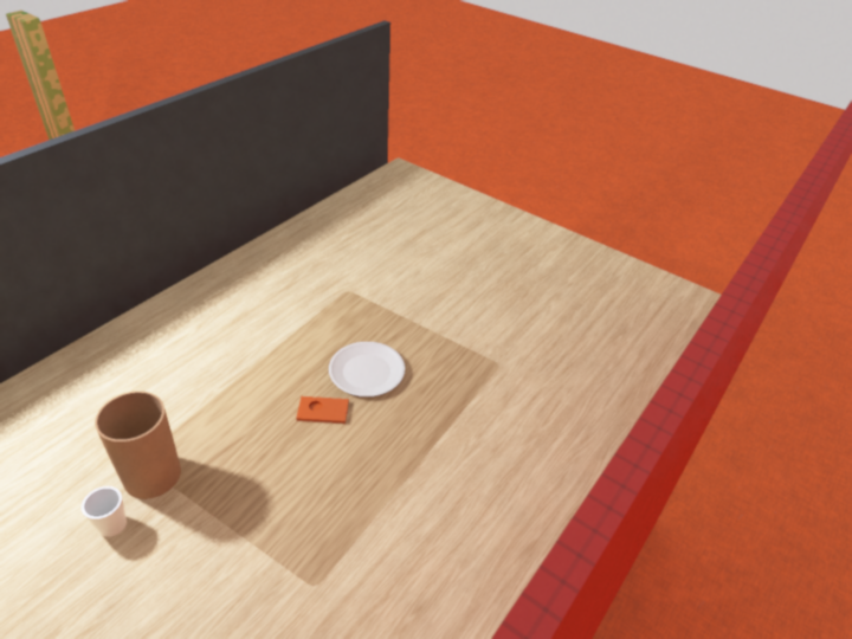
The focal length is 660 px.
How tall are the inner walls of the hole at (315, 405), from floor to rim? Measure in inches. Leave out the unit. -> 0.3
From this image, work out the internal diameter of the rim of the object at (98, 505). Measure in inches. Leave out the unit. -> 1.8
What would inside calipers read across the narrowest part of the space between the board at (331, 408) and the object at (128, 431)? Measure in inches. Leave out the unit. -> 7.6
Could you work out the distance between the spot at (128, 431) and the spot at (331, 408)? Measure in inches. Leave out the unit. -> 12.5
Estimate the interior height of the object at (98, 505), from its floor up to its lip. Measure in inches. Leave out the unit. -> 2.2
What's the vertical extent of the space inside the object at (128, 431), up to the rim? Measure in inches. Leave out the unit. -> 5.4
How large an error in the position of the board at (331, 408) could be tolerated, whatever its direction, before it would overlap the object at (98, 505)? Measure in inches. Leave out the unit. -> 11.3
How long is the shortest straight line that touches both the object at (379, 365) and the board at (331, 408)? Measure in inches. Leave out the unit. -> 0.4
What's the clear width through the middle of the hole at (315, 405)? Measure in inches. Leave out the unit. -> 0.9
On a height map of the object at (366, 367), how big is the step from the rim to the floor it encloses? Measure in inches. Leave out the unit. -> 0.4
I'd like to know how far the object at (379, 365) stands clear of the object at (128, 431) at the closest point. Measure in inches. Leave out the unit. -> 11.1
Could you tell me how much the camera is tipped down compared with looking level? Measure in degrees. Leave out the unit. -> 42
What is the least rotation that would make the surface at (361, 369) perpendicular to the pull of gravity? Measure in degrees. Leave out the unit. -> 0
